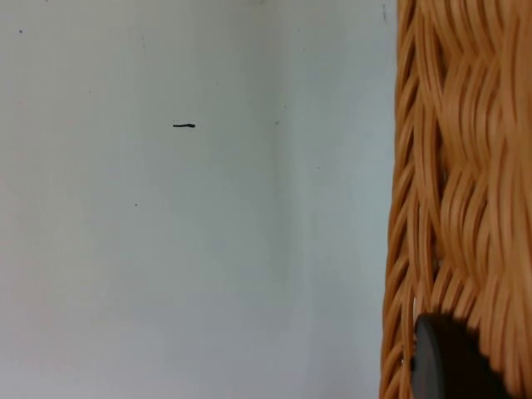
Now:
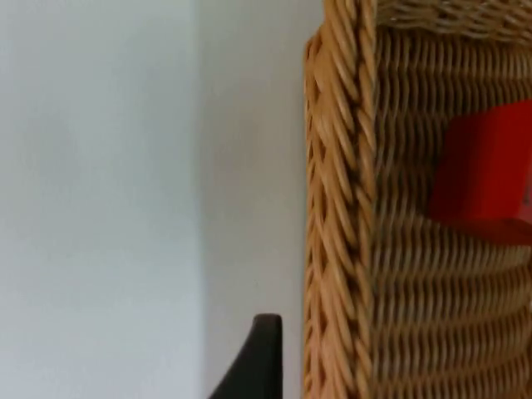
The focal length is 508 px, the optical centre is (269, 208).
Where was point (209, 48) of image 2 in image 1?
out of view
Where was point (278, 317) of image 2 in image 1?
on the gripper
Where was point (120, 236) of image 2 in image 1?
out of view
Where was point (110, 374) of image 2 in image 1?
out of view
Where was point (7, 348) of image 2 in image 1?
out of view
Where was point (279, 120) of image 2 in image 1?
out of view
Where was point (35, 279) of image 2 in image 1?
out of view
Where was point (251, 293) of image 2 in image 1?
out of view
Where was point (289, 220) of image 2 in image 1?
out of view
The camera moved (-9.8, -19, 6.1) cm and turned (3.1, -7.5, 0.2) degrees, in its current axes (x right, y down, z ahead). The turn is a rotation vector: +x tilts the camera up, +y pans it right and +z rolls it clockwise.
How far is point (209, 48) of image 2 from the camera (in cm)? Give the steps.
In image 1: out of view, so can't triangulate
Depth ≈ 20.4 cm
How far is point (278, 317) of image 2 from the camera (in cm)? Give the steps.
In image 1: it moves with the camera, so can't triangulate
Depth ≈ 14.4 cm
